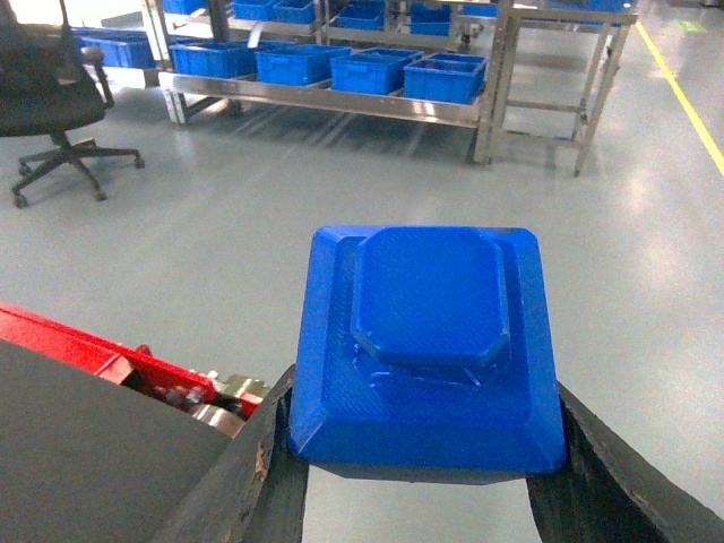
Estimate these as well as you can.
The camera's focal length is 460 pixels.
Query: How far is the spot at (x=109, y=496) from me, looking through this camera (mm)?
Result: 343 mm
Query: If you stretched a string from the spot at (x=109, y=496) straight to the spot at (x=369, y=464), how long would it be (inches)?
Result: 14.0 in
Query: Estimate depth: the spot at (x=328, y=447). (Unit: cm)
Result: 7.4 cm
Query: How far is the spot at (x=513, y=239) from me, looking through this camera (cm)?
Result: 9.0 cm
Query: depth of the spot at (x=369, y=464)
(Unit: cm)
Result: 7.7 cm
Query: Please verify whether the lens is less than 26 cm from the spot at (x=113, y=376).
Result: no
